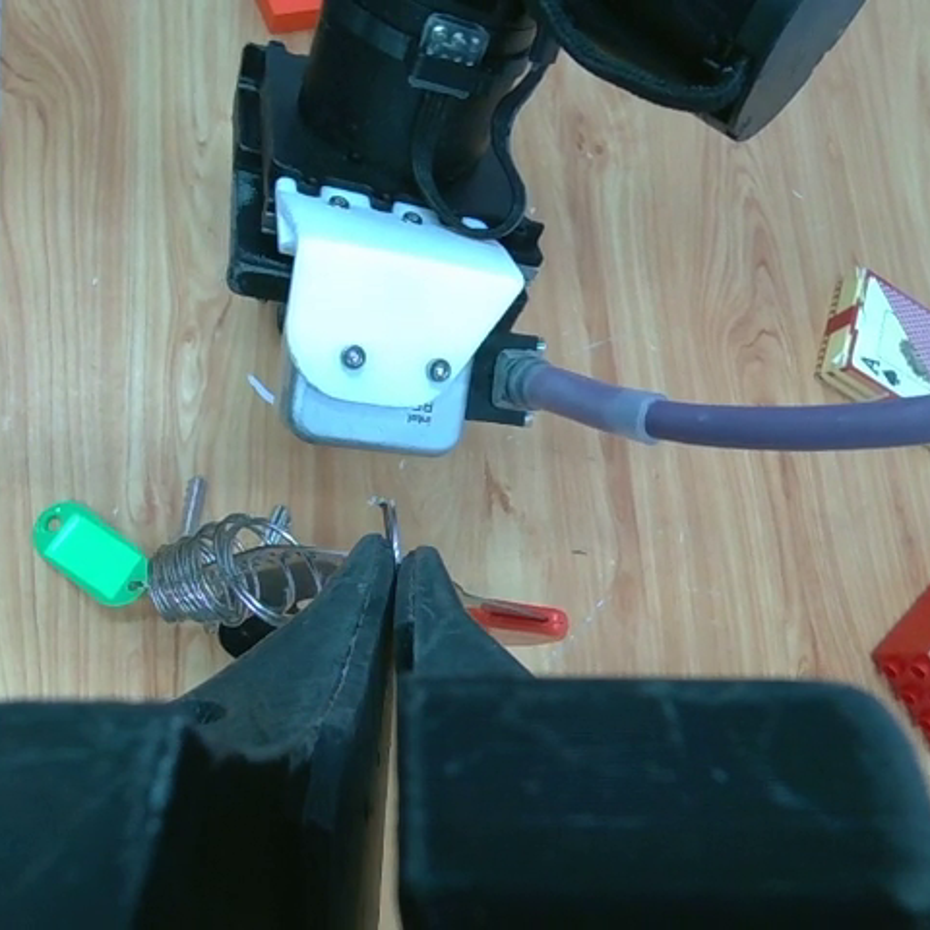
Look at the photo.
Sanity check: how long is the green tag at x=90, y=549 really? 0.046 m
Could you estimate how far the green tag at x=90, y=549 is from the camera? 0.291 m
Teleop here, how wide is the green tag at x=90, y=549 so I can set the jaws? 0.023 m
